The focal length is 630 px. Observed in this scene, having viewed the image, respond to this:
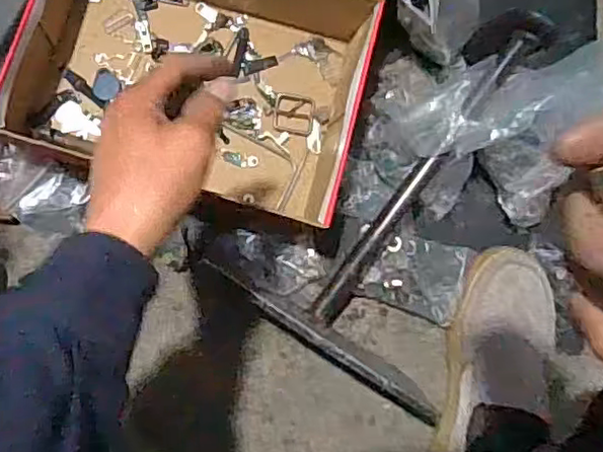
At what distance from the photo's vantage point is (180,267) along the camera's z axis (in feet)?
2.228

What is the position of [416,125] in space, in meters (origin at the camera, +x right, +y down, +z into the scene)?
(0.115, -0.108, 0.675)

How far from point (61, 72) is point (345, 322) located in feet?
1.346

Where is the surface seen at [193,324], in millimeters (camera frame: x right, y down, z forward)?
(-118, 100, 683)

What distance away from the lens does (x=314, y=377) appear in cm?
70.5

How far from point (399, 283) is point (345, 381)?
115 mm

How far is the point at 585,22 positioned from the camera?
0.771 m

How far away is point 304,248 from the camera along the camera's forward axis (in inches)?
27.70

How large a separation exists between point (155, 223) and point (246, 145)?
37.2cm

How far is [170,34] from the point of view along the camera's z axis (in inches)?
26.49

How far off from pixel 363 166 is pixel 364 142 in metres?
0.027

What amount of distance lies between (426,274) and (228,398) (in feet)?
0.798

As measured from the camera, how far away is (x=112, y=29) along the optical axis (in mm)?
663

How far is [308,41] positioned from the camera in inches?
27.67

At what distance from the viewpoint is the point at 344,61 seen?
0.709 metres

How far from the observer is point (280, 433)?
698 mm

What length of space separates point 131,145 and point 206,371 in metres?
0.403

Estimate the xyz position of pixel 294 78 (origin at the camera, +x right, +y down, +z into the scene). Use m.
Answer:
(-0.009, -0.167, 0.701)
